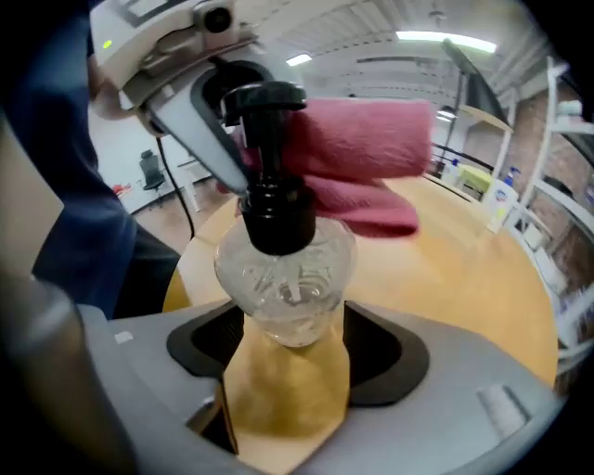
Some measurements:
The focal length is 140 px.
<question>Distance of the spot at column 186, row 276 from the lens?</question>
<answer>18.1 cm.</answer>
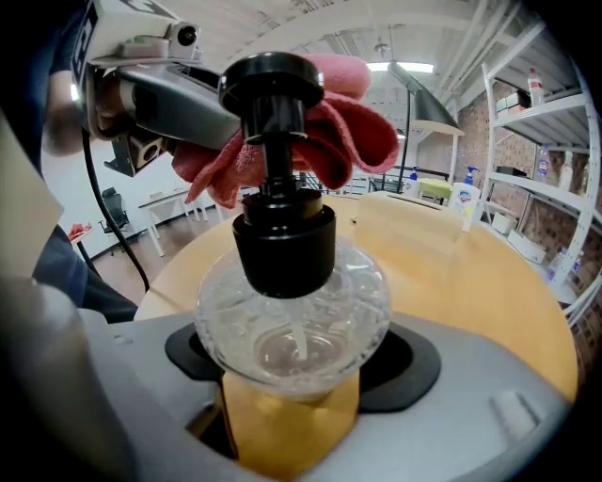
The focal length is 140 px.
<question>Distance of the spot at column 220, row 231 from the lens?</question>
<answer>36.2 cm.</answer>
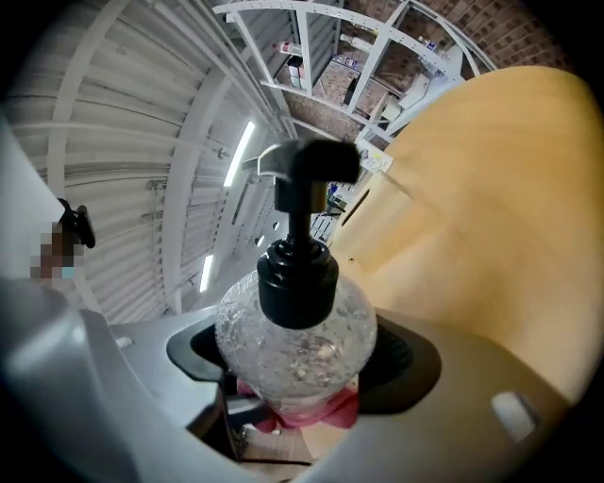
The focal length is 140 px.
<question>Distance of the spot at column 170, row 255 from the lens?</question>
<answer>195.4 cm.</answer>
